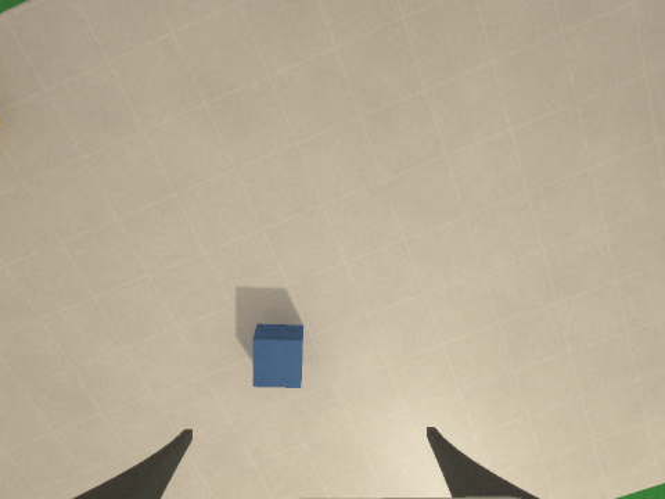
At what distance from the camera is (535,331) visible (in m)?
0.414

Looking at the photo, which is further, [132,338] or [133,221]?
[132,338]

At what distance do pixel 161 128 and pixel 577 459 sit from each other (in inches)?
20.16

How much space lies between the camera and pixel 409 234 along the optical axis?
381mm

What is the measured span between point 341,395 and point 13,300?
31.1 centimetres

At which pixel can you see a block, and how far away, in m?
[277,355], 0.377 m

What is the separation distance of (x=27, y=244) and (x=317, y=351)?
0.270 meters

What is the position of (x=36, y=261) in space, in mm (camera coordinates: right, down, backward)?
(-257, 10, -373)

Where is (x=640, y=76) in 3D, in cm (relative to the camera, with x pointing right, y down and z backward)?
(24.2, -13.6, -35.1)

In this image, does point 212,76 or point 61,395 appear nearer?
point 212,76

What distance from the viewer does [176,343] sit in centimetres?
40.1

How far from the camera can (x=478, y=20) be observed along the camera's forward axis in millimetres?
334

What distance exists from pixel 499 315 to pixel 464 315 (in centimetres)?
3.2

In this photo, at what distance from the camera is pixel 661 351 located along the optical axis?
425 mm

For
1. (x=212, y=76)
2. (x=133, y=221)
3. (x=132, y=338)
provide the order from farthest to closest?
1. (x=132, y=338)
2. (x=133, y=221)
3. (x=212, y=76)

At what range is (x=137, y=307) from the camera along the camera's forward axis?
0.389m

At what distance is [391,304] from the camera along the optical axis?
399 millimetres

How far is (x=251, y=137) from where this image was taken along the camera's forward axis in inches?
13.83
